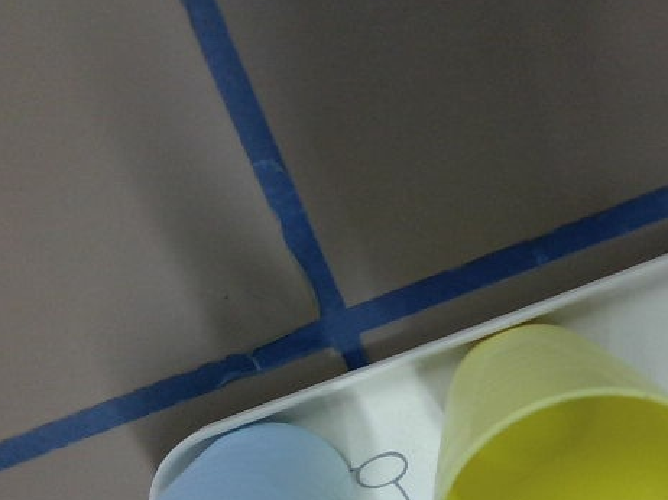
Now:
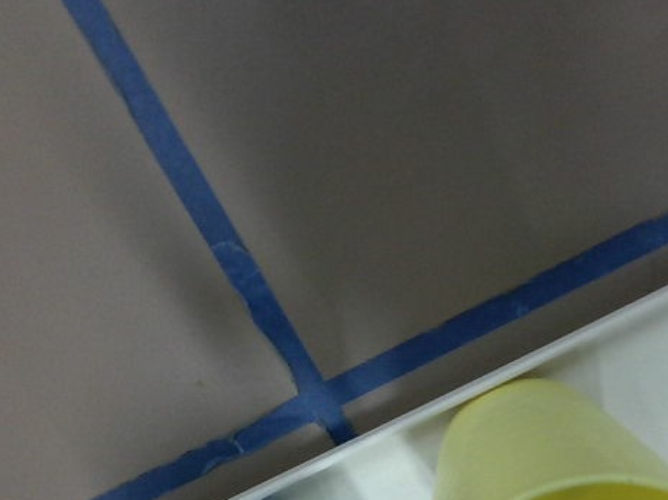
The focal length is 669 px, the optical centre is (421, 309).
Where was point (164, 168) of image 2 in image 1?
[215, 81]
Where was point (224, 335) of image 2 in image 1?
[255, 253]
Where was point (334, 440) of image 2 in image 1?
[348, 365]
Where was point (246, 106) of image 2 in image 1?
[302, 29]
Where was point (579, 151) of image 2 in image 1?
[614, 110]
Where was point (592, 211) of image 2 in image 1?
[620, 170]
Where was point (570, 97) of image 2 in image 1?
[612, 57]
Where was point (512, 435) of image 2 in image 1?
[530, 363]
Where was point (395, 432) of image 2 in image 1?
[407, 363]
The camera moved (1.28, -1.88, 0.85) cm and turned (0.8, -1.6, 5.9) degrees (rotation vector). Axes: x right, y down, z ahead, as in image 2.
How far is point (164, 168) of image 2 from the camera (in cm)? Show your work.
In image 1: (215, 81)
Lens distortion: small
Corrected for the turn = (215, 81) rotated by (-0.8, 1.6, -5.9) degrees = (215, 114)
Parallax in y = 114 − 168 = -54 px
Pixels from centre = 114 − 309 = -195 px
Depth = (focal length × move down − pixels from centre × move ahead) / parallax = (669 × (-1.88) − (-195) × 0.85) / (-54) = (-1257.72 − (-165.75)) / (-54) = -1091.97 / (-54) = 20.2 cm
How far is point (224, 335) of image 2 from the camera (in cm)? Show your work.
In image 1: (255, 253)
Lens distortion: small
Corrected for the turn = (255, 253) rotated by (-0.8, 1.6, -5.9) degrees = (270, 279)
Parallax in y = 279 − 335 = -56 px
Pixels from centre = 279 − 309 = -30 px
Depth = (focal length × move down − pixels from centre × move ahead) / parallax = (669 × (-1.88) − (-30) × 0.85) / (-56) = (-1257.72 − (-25.5)) / (-56) = -1232.22 / (-56) = 22.0 cm
